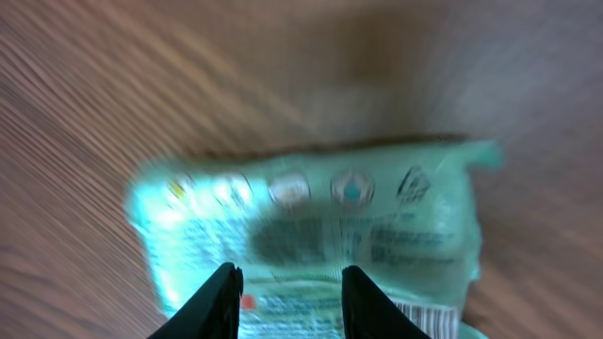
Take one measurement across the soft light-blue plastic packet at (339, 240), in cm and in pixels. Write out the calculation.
True span ≈ 14.4 cm
Endpoints: (141, 240), (480, 240)
Span in the image = 480 - 141 = 339 px
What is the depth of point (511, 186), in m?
0.10
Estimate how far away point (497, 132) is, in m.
0.10
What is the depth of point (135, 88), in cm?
12.9
